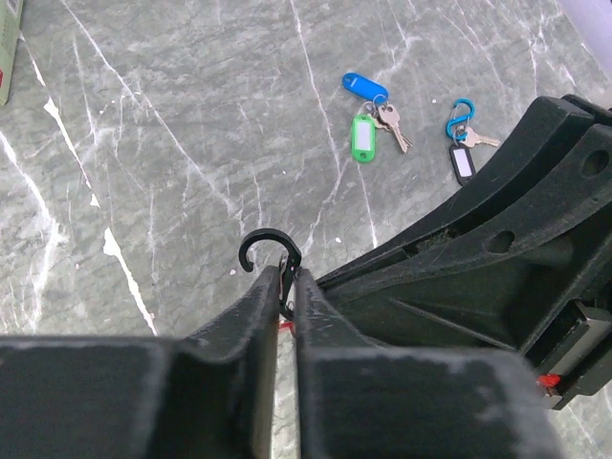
- In this photo, is the gripper on the right or the left side of the blue tag at (x=356, y=83)?
= left
- Would you say the green tag at (x=364, y=138) is to the left of my fingertips? Return a boolean.
= False
- do the fingertips undershoot the green tag at (x=364, y=138) when the gripper goes 380 millimetres forward? Return a boolean.
= False
- If the gripper travels 600 millimetres the way it's pointing, do its fingertips pass the point level with the blue tag at (x=356, y=83)? Return a boolean.
= True
